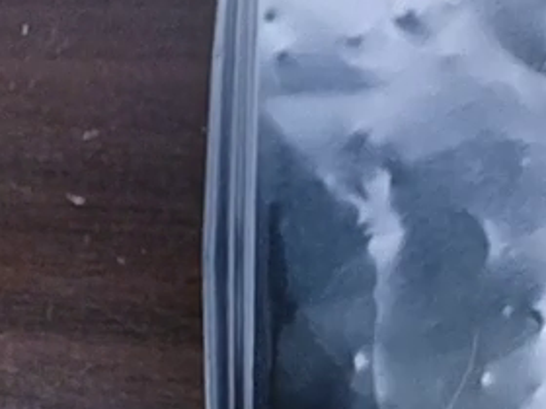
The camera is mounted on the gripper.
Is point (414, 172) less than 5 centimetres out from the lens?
no
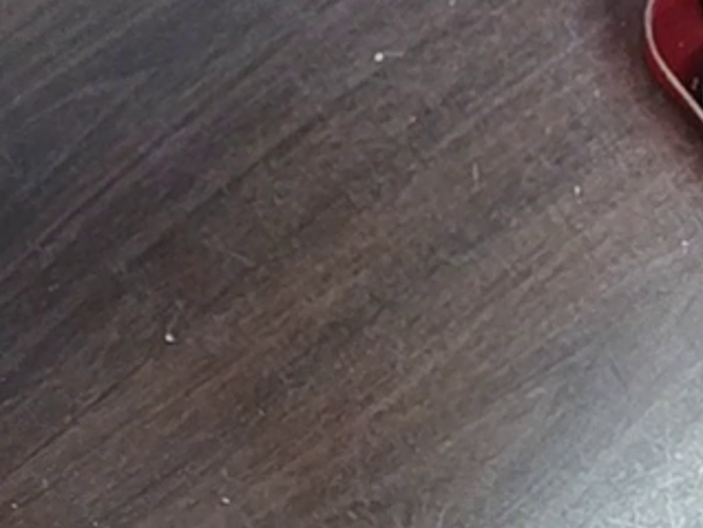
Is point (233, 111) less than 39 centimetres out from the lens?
yes
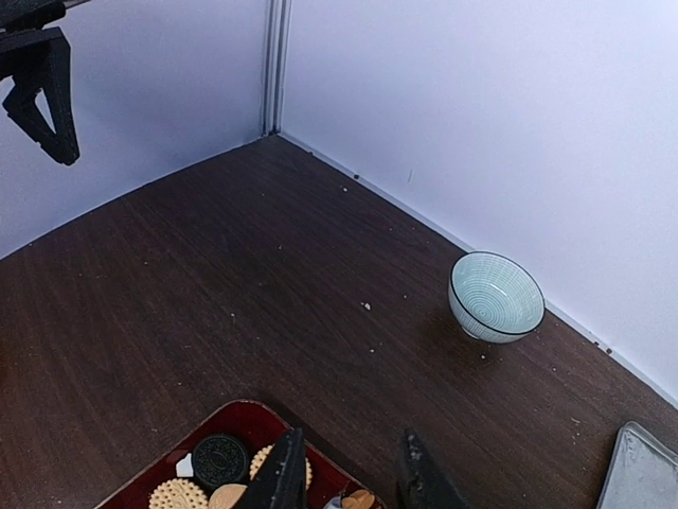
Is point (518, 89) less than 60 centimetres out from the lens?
yes
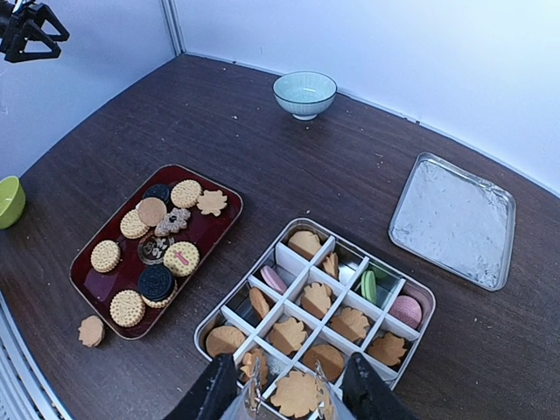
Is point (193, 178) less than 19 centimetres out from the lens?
no
